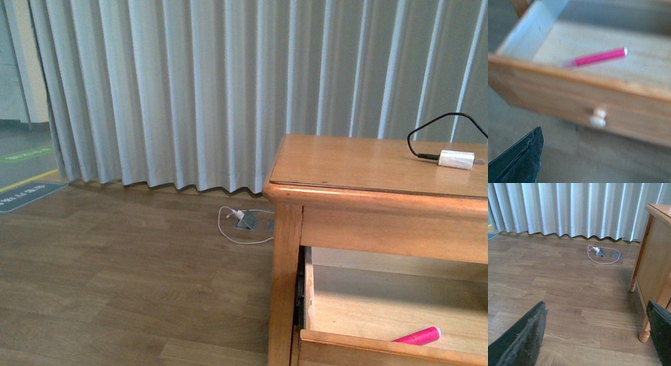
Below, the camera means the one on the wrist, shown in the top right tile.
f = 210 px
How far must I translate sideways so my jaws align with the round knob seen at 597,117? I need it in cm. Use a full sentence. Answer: The TCP must translate sideways to align with the round knob seen at 597,117, by 2.3 cm left.
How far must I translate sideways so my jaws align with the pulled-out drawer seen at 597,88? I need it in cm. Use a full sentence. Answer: The TCP must translate sideways to align with the pulled-out drawer seen at 597,88, by 2.0 cm left.
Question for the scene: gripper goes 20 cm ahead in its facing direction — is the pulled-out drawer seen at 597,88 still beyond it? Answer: nope
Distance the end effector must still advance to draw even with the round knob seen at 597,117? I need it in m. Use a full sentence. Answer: Moving straight along its axis, the tool tip reaches the level of the round knob seen at 597,117 after 0.149 m.
